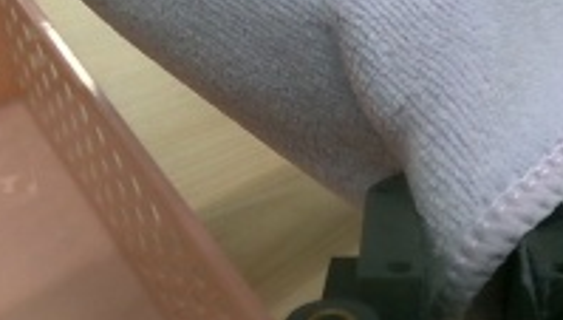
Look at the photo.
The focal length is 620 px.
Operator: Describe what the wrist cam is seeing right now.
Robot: A light grey ribbed cloth fills the upper right and hangs down over dark gripper parts at the bottom right. On the left is a pinkish-brown plastic basket with a perforated side. Both are over a pale wood-grain surface.
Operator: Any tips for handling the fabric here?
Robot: Pinch a fold firmly and lift it clear of the basket rim so it doesn't snag.
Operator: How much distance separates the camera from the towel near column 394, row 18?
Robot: 3.8 inches
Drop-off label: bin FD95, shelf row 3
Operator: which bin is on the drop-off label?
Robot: FD95
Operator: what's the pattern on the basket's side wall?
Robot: Rows of small holes
